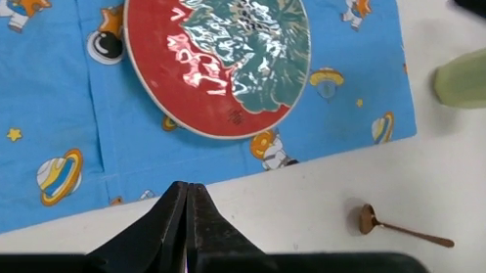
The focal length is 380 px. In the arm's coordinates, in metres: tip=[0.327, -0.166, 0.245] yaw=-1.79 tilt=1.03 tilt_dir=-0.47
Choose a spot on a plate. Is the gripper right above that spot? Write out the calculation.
Plate: at (218, 36)
Where the gripper would land: (99, 186)
Error right in the image ≈ 0.119 m
Error up in the image ≈ 0.160 m
Image right, in the arm's axes = (cos(yaw), sin(yaw)) = (cos(-1.79), sin(-1.79)) = (-0.217, -0.976)
Image up, in the arm's axes = (-sin(yaw), cos(yaw)) = (0.976, -0.217)
Move = error right * image right + error up * image up = 0.119 * (-0.217, -0.976) + 0.160 * (0.976, -0.217) = (0.130, -0.151) m
Target = tip + move = (0.327, -0.166) + (0.130, -0.151) = (0.457, -0.317) m
Distance to move = sqrt(0.130^2 + (-0.151)^2) = 0.199 m
Lined up (within 0.02 m)? 0.199 >= 0.02, so no
